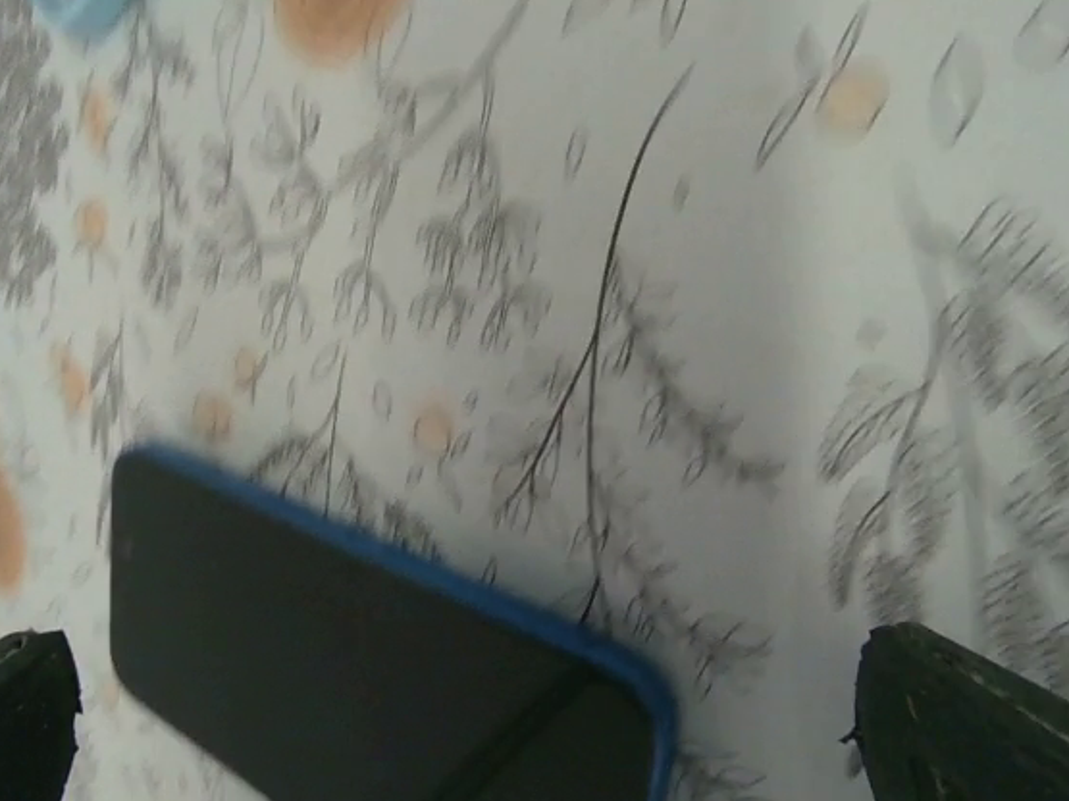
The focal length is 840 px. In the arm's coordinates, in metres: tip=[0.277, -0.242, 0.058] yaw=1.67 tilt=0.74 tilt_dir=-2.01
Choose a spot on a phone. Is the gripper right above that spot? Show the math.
Phone: at (422, 711)
Where the gripper would land: (659, 562)
Error right in the picture ≈ -0.043 m
Error up in the picture ≈ -0.034 m
Picture right, in the arm's axes = (cos(yaw), sin(yaw)) = (cos(1.67), sin(1.67)) = (-0.099, 0.995)
Picture up, in the arm's axes = (-sin(yaw), cos(yaw)) = (-0.995, -0.099)
Move = error right * picture right + error up * picture up = -0.043 * (-0.099, 0.995) + (-0.034) * (-0.995, -0.099) = (0.038, -0.039) m
Goal = tip + move = (0.277, -0.242) + (0.038, -0.039) = (0.315, -0.281) m
Length of the move = sqrt(0.038^2 + (-0.039)^2) = 0.054 m
Lined up (within 0.02 m)? 0.054 >= 0.02, so no
